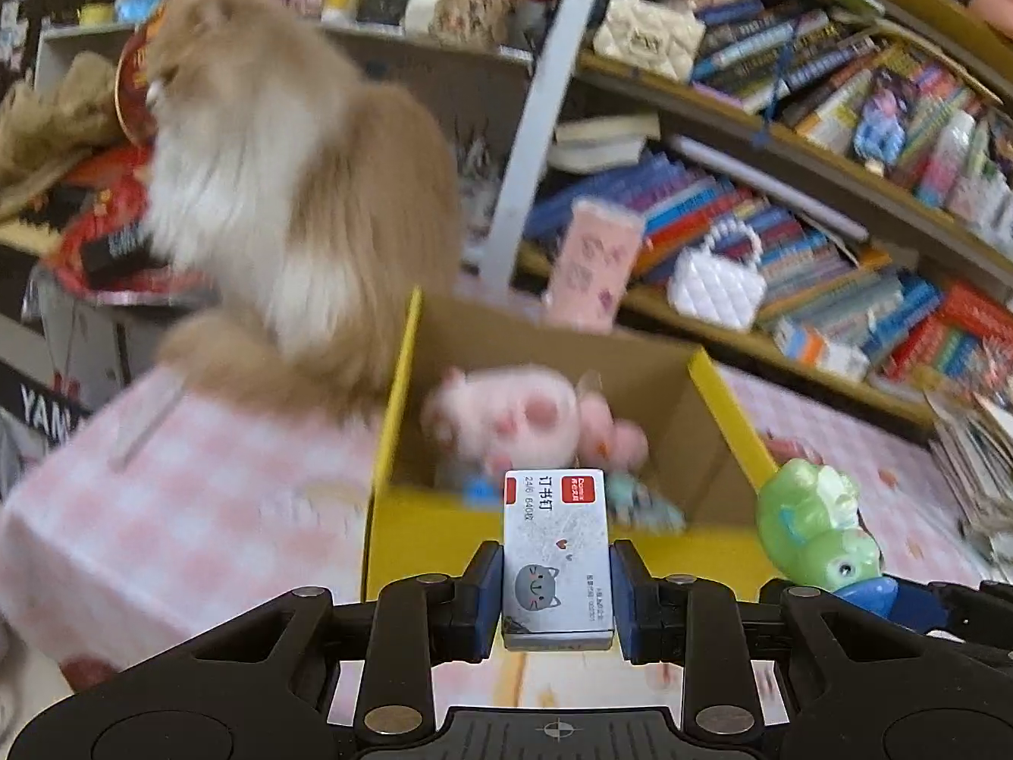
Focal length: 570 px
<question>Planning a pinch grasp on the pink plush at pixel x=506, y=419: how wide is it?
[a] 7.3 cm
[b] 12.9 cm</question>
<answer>[a] 7.3 cm</answer>
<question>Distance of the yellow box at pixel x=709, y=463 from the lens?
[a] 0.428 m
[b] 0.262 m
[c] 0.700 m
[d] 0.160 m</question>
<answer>[a] 0.428 m</answer>
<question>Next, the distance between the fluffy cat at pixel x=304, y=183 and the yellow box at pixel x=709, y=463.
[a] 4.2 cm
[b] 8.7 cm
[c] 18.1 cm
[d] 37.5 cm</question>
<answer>[d] 37.5 cm</answer>
